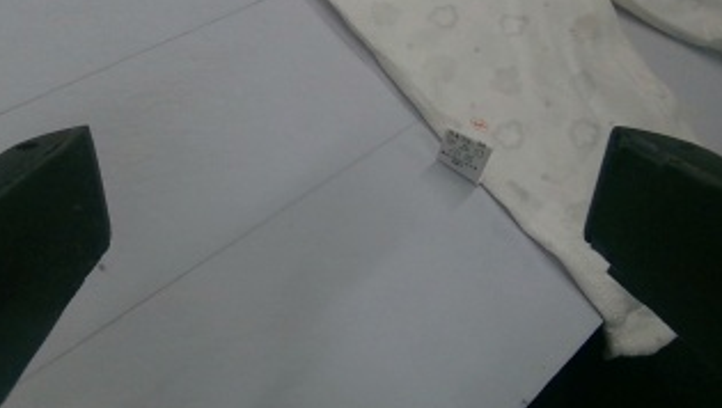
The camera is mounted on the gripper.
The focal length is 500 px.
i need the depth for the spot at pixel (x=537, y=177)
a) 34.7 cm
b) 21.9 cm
b
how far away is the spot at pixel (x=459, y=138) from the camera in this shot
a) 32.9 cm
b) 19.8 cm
b
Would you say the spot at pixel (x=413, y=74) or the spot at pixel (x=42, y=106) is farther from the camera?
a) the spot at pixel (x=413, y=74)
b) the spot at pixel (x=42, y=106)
a
